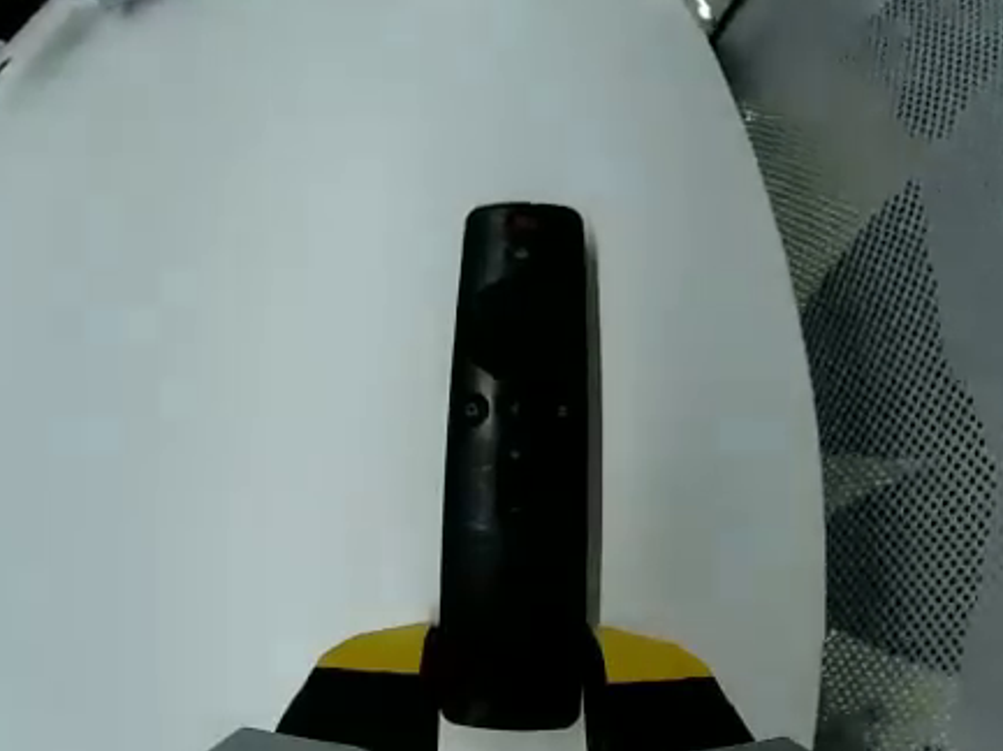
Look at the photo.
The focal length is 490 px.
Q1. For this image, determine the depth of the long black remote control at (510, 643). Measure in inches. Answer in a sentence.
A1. Looking through the camera, the long black remote control at (510, 643) is about 4.1 inches away.

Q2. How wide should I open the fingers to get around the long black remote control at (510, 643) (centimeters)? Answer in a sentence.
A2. For the long black remote control at (510, 643), the width is 3.4 centimeters.

